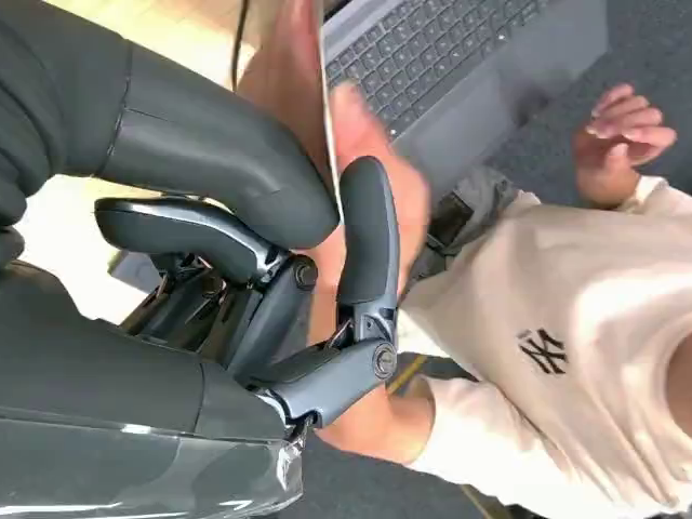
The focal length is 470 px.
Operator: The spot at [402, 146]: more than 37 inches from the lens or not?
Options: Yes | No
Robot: No
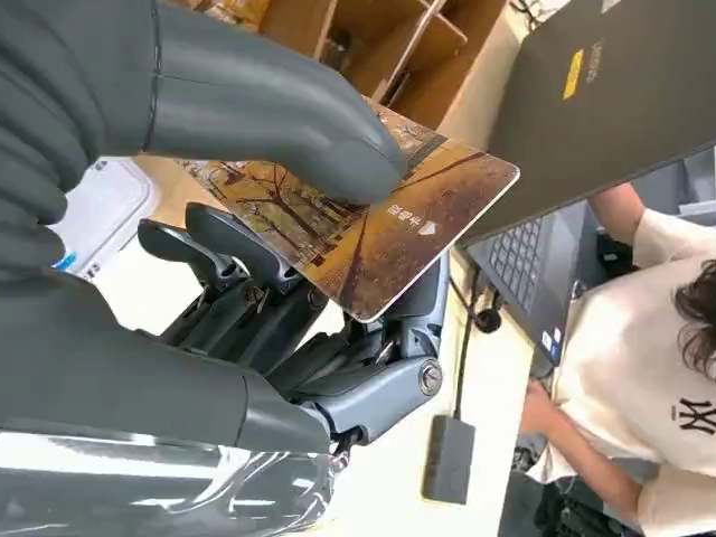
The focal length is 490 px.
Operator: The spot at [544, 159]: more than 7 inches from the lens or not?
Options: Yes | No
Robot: Yes
